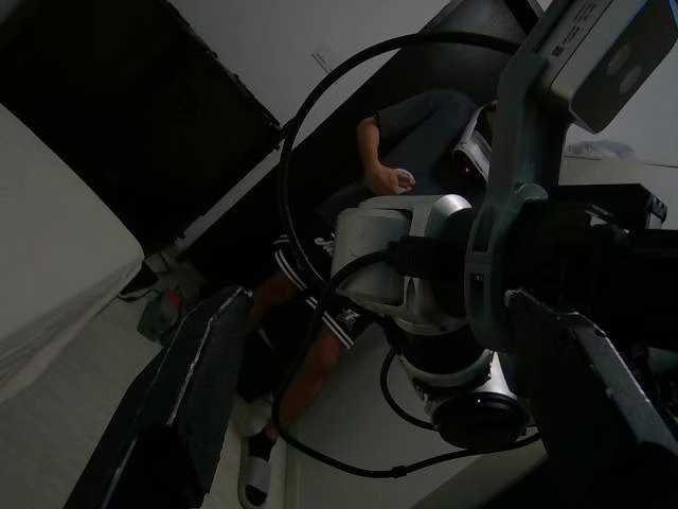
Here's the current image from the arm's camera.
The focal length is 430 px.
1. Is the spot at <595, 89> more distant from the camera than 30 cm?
no
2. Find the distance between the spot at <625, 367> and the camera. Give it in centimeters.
7.2 cm
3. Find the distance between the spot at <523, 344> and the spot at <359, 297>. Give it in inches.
4.6 in
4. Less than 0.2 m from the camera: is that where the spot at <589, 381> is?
yes
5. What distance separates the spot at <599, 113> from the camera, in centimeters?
15.5 cm
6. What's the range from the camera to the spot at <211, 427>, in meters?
0.082 m
